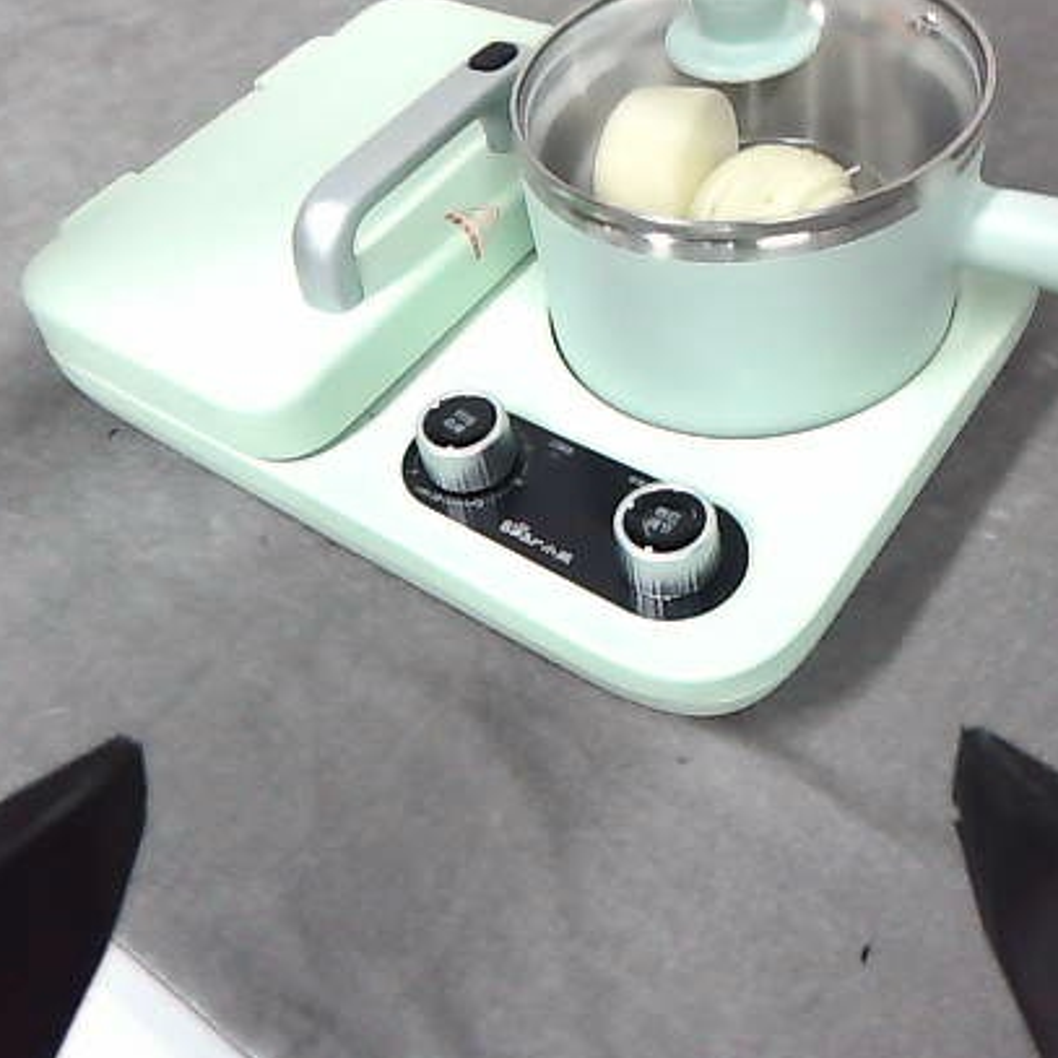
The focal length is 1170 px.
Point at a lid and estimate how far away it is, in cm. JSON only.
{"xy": [843, 58], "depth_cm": 40.3}
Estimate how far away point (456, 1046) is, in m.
0.347
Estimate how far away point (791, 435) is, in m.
0.408
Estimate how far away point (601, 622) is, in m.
0.370
